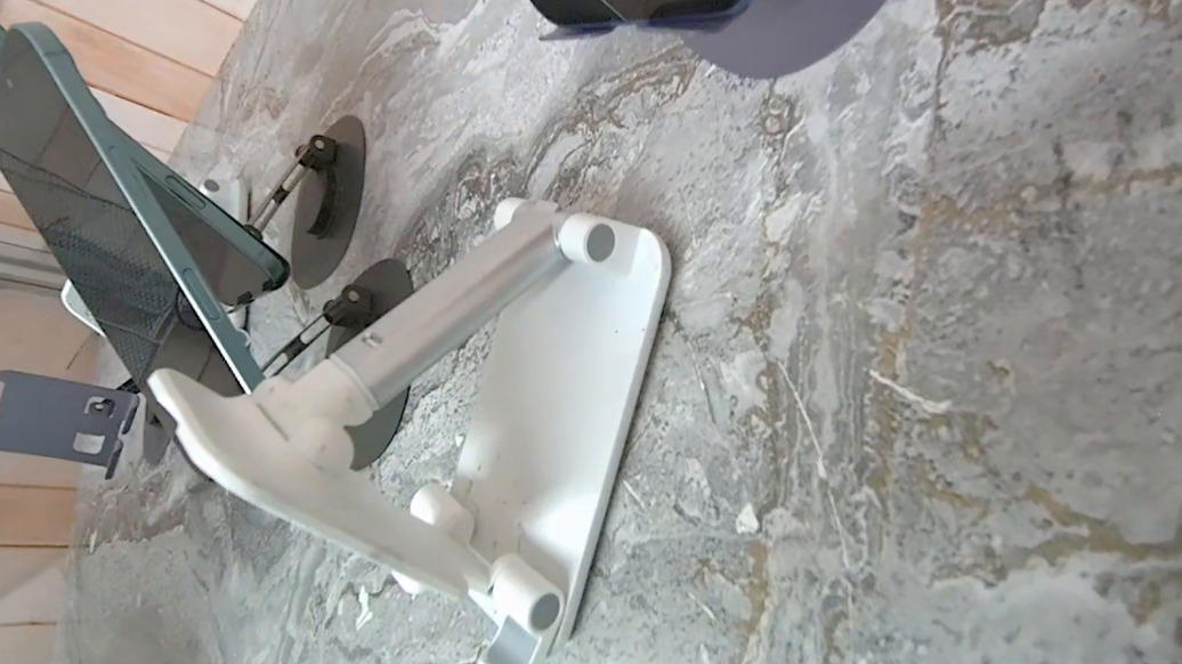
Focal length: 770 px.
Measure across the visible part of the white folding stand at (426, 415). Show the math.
Real size ≈ 9.2 cm
Endpoints: (333, 539), (579, 214)
Size in the image = √((579 − 333)² + (539 − 214)²) = 408 px
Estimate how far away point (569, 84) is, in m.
0.254
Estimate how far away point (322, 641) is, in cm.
30.3
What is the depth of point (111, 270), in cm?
26.1
